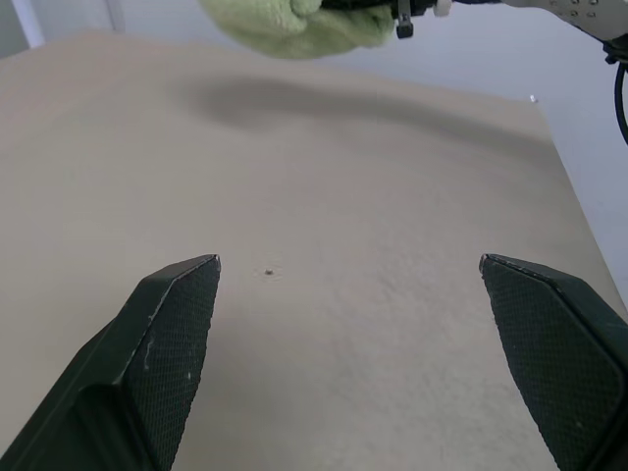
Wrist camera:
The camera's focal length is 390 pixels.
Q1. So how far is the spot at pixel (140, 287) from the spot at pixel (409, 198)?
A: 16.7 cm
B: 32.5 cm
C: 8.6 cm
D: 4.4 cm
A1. B

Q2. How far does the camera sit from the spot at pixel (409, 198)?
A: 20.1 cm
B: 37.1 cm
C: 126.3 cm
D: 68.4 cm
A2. B

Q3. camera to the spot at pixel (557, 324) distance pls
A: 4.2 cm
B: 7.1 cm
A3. B

